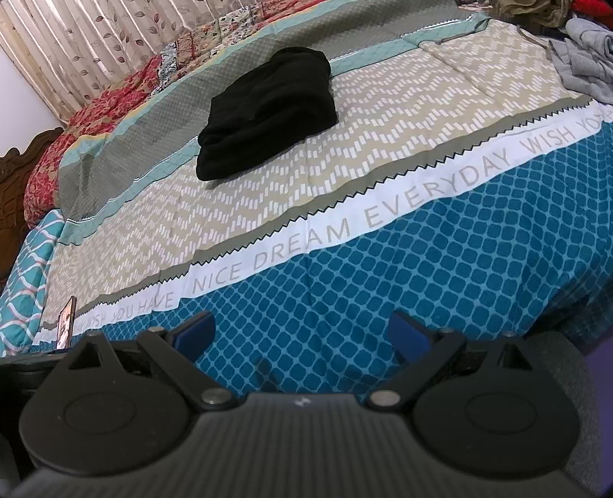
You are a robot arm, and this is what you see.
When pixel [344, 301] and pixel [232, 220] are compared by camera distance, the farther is pixel [232, 220].
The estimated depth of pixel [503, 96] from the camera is 8.6 in.
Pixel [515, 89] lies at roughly 8.5 in from the camera.
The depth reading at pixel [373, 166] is 9.9 in.
